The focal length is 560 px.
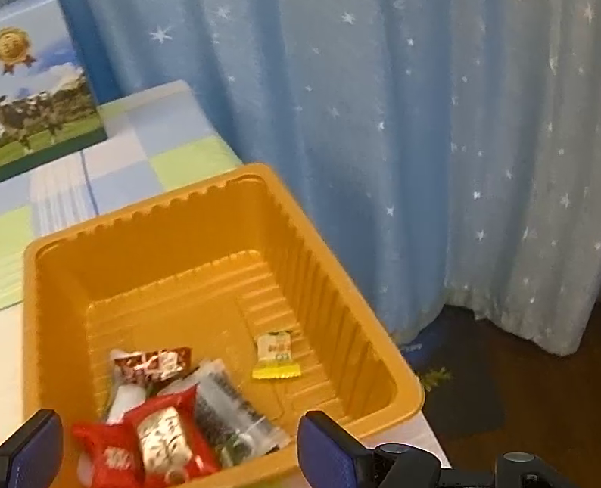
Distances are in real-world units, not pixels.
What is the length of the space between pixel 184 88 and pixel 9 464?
2.552ft

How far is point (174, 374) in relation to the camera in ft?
1.187

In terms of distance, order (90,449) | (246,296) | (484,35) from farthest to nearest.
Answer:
1. (484,35)
2. (246,296)
3. (90,449)

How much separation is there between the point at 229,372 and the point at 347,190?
0.687 meters

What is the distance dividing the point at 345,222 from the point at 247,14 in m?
0.439

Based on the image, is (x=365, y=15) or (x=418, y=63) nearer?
(x=365, y=15)

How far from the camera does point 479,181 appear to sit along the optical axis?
44.83 inches

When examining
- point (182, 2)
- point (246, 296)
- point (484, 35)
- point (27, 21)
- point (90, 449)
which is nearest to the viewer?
point (90, 449)

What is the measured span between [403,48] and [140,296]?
2.156 feet

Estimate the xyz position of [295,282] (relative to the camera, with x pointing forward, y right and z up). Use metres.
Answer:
(0.419, -0.004, -0.028)

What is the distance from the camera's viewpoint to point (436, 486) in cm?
8.4

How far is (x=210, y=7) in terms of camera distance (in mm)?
808

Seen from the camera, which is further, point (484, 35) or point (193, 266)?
point (484, 35)

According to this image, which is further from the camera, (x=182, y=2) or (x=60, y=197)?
(x=182, y=2)

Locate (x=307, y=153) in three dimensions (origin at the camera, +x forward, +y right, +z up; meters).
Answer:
(1.002, 0.015, 0.159)

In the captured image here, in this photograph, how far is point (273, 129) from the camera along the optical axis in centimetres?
95.4

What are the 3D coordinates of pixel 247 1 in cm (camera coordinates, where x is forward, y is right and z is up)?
(80.7, -6.7, 36.8)

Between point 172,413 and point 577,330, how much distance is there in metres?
1.160

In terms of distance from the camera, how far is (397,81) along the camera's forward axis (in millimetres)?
933

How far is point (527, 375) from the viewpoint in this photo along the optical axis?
1.256m

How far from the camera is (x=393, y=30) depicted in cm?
87.8

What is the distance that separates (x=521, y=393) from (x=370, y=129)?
71.2 cm

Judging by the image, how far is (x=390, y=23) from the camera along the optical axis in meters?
0.864
